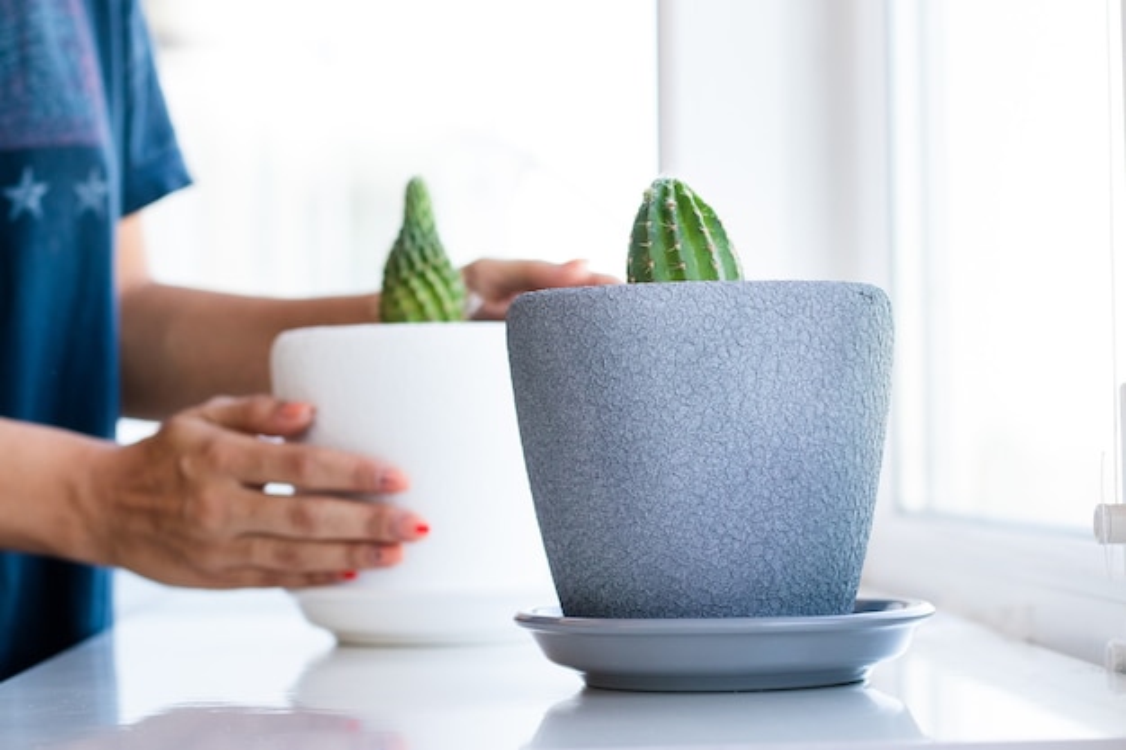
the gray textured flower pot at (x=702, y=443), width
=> 16.0 cm
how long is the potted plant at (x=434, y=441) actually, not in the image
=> 25.7 cm
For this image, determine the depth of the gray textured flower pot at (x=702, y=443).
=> 100.1 cm
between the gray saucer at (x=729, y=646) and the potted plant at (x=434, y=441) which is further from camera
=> the potted plant
